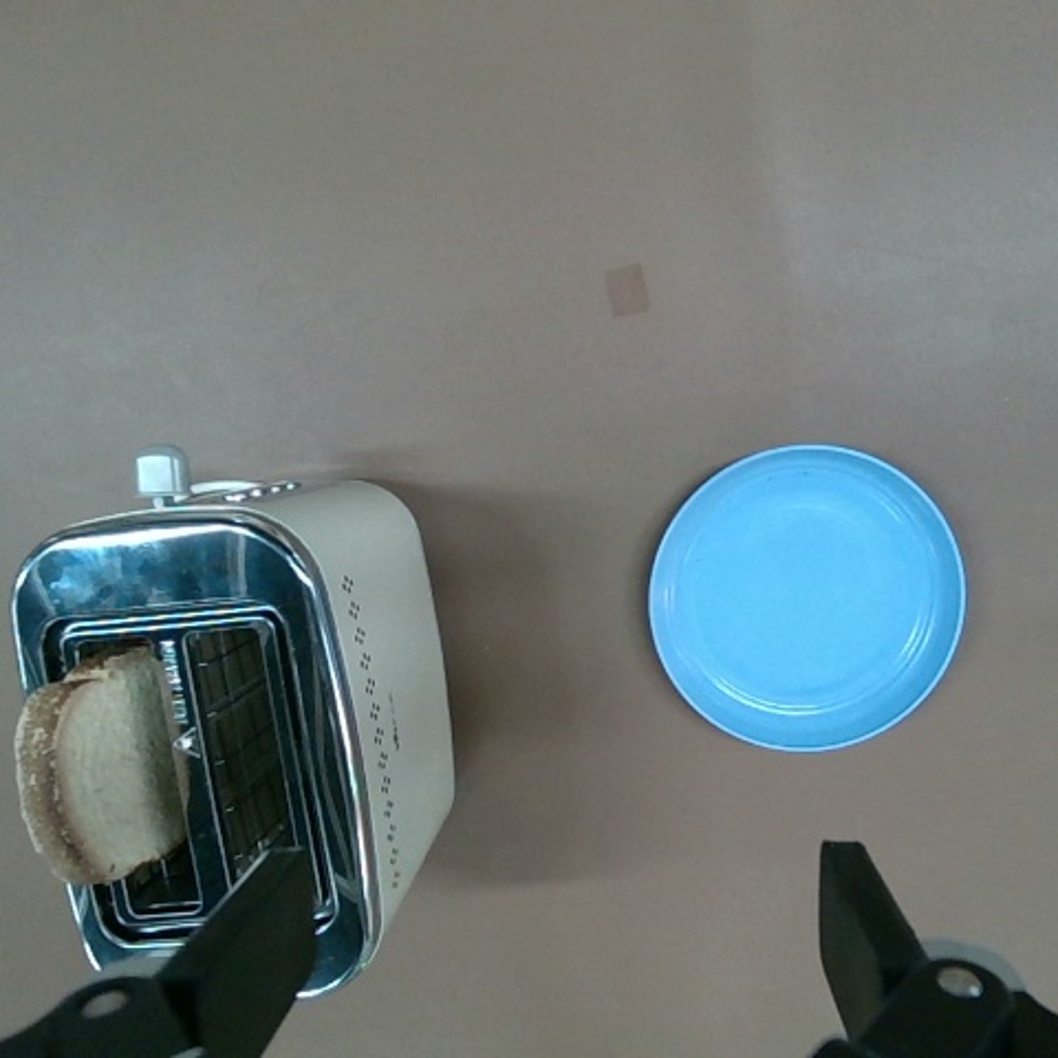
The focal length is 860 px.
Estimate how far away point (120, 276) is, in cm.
54.3
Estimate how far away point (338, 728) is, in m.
0.40
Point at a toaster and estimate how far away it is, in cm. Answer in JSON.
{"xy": [278, 596], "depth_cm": 38.4}
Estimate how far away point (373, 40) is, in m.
0.52
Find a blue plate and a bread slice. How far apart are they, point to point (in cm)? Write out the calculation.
Blue plate: pixel (807, 589), depth: about 55.2 cm
Bread slice: pixel (102, 776), depth: about 37.7 cm
Gap in the image plane: about 35.8 cm
Depth gap = 55.2 - 37.7 = 17.5 cm
Total distance = sqrt(gap in the image plane^2 + depth gap^2) = sqrt(35.8^2 + 17.5^2) = 39.8 cm
